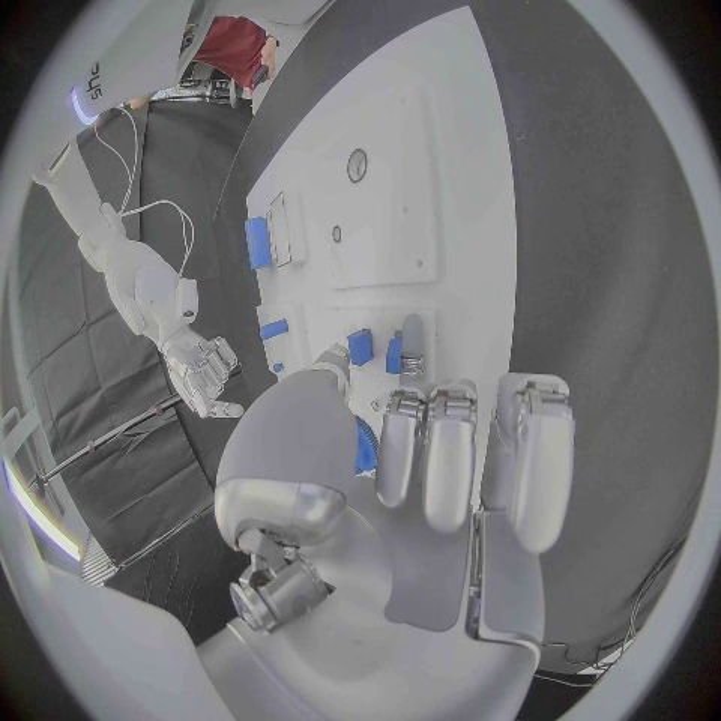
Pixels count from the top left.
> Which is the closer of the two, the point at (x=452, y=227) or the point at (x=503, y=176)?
point at (x=503, y=176)
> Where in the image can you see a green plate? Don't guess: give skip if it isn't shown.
skip
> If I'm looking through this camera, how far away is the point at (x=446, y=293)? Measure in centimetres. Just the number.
13
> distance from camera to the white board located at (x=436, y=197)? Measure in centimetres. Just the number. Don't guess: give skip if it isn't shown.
11
